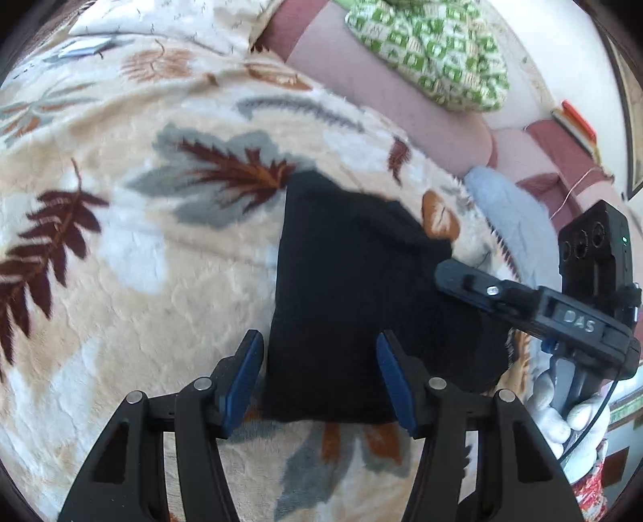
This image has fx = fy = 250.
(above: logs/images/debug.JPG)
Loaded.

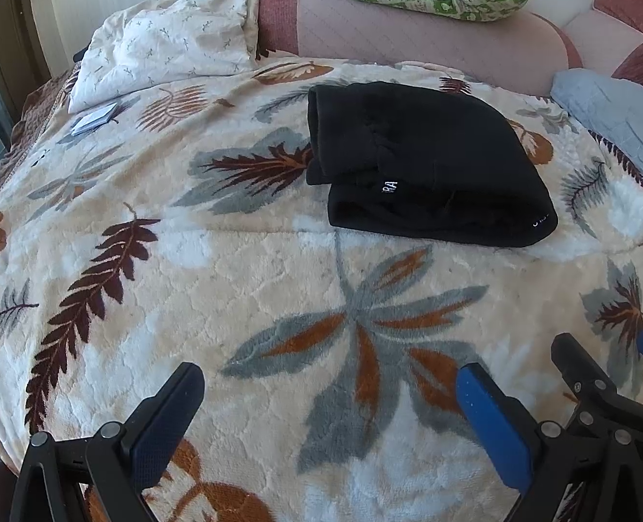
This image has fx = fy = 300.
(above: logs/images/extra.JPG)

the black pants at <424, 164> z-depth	17.5 cm
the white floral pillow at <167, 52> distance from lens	37.7 cm
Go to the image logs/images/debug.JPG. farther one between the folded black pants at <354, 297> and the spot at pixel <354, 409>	the folded black pants at <354, 297>
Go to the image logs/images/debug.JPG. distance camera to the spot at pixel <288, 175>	20.9 cm
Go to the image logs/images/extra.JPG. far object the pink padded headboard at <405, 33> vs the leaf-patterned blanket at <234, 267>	the pink padded headboard
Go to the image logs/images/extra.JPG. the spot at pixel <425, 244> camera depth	20.9 cm
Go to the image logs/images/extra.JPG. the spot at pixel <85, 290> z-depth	17.5 cm
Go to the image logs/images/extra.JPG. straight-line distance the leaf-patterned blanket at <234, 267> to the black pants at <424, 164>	14.0 cm
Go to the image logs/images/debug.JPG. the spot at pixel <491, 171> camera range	54.0 cm
